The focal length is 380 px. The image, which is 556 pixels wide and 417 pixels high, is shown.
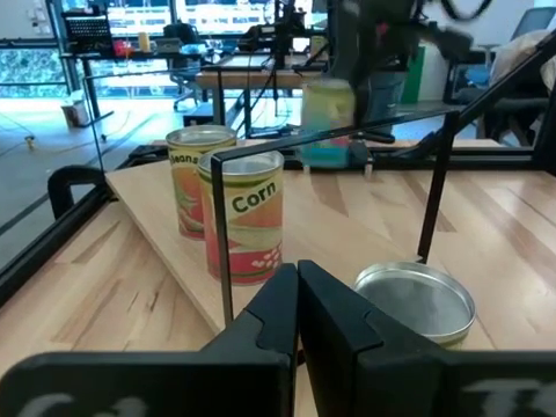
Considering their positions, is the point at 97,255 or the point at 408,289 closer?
the point at 408,289

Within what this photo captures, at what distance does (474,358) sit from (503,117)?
9.374 feet

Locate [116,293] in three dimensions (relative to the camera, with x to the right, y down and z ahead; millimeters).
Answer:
(-162, 85, 366)

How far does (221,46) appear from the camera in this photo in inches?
138.53

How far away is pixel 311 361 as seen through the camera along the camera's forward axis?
88 mm

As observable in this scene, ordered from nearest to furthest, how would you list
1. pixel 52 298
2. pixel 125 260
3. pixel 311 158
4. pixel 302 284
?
pixel 302 284, pixel 52 298, pixel 125 260, pixel 311 158

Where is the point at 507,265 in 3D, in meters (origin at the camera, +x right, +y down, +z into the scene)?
(0.250, 0.063, 0.419)

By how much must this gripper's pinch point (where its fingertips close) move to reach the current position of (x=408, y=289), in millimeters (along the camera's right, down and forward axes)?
(75, 30, 126)

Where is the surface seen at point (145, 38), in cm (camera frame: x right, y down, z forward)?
(-122.2, -155.8, 338.7)

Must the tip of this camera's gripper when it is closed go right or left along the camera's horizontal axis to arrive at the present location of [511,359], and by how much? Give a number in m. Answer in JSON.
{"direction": "right", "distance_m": 0.017}

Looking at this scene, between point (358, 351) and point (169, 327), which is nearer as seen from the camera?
point (358, 351)

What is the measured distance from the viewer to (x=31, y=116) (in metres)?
4.102

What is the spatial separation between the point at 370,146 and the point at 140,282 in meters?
0.496

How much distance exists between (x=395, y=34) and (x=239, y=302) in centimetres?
33.3

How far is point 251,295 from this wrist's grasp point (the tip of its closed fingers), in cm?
19.6

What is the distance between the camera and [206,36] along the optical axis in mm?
3619

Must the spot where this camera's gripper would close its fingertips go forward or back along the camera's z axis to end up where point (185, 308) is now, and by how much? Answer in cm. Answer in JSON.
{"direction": "forward", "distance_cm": 23.9}

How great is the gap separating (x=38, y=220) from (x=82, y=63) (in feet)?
6.871

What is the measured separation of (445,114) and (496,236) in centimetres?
25.4

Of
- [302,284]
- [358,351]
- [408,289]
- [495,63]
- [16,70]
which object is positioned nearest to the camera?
[358,351]

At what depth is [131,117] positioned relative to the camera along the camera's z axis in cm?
422.1

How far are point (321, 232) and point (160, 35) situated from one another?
12.090ft

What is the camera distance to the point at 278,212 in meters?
0.298

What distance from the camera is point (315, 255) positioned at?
0.350m

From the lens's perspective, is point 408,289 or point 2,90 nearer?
point 408,289

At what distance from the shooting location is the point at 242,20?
3682 millimetres

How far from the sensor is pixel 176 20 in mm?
3591
